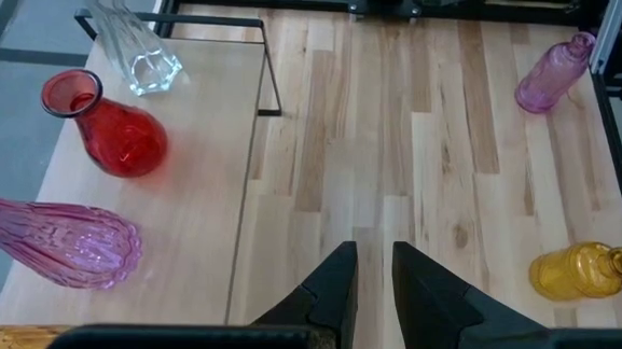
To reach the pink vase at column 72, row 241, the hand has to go left.
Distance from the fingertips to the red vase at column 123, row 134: 296 millimeters.
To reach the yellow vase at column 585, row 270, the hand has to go right.
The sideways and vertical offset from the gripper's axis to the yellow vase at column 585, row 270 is 253 millimeters right and 152 millimeters down.
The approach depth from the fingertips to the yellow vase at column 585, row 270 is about 236 millimeters.
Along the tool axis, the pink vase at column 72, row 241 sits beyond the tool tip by 137 millimeters.
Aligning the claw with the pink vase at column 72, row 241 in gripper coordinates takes 219 millimeters left and 66 millimeters down.
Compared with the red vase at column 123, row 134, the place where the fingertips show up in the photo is lower.
